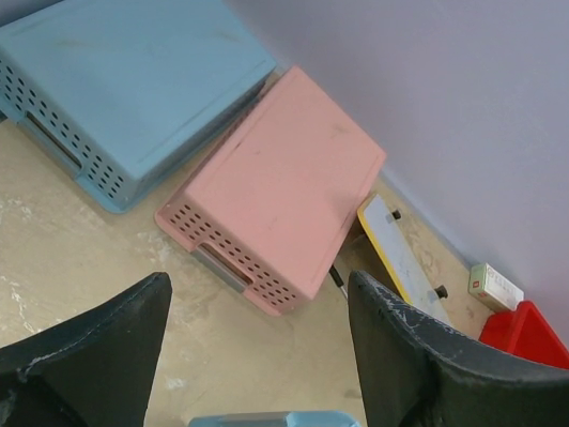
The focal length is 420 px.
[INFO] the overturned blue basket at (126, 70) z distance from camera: 0.44 meters.
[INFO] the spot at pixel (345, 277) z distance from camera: 0.62 meters.
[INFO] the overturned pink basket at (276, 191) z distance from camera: 0.49 meters.
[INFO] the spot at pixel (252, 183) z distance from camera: 0.48 meters.
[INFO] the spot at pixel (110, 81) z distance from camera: 0.43 meters.
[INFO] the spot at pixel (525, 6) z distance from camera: 0.49 meters.
